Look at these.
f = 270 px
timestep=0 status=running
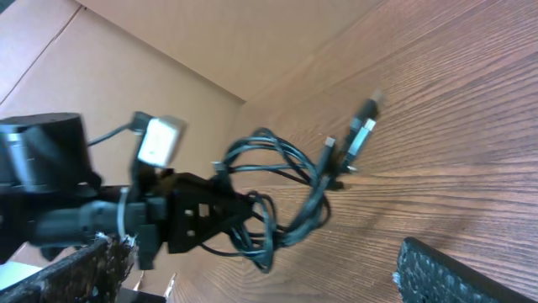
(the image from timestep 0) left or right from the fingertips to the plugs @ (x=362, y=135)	right
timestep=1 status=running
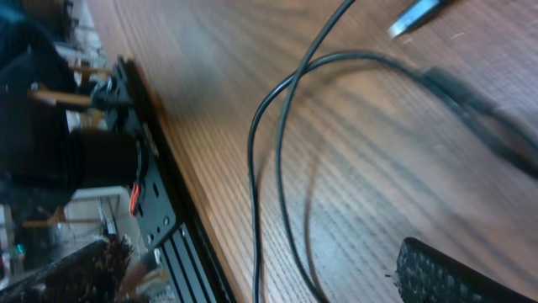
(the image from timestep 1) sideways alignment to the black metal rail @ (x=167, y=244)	10 cm left
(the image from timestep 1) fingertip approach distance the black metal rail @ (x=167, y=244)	14 cm
